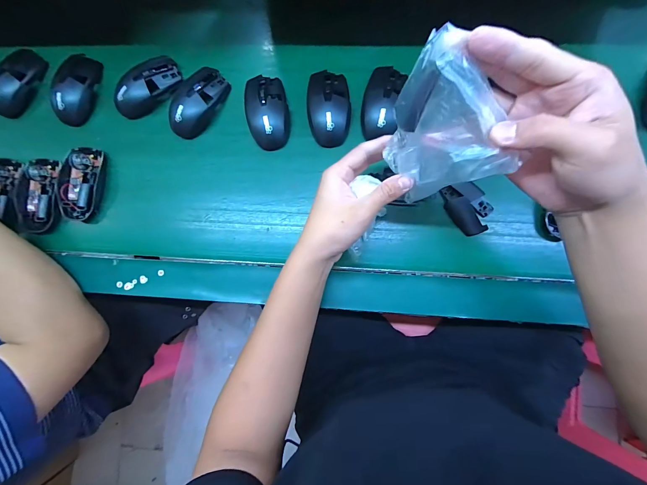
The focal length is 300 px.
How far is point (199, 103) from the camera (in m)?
0.40
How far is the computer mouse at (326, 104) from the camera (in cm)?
39.7
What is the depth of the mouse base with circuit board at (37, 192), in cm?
42.2
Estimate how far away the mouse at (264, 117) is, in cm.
40.3
